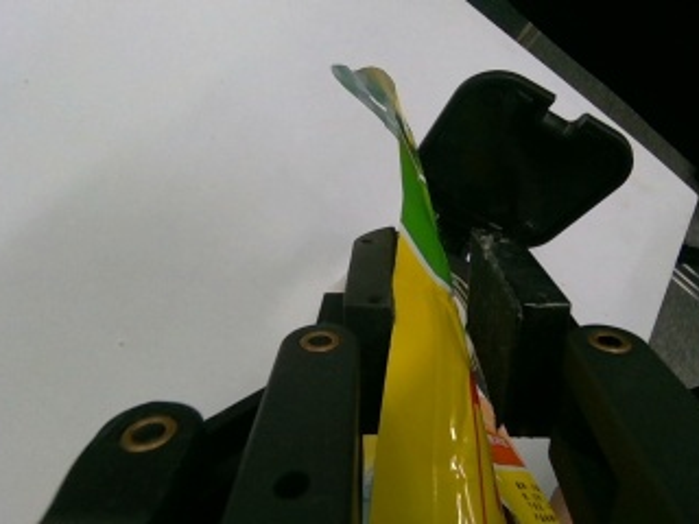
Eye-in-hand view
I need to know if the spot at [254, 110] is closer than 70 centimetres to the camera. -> Yes.
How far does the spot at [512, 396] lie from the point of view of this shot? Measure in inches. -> About 3.1 inches.
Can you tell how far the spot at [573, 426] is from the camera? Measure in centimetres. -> About 7.3 centimetres.
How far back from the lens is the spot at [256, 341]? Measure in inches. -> About 10.4 inches.
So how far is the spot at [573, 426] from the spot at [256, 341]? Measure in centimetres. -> About 21.0 centimetres.
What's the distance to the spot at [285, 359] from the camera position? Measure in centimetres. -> About 7.1 centimetres.
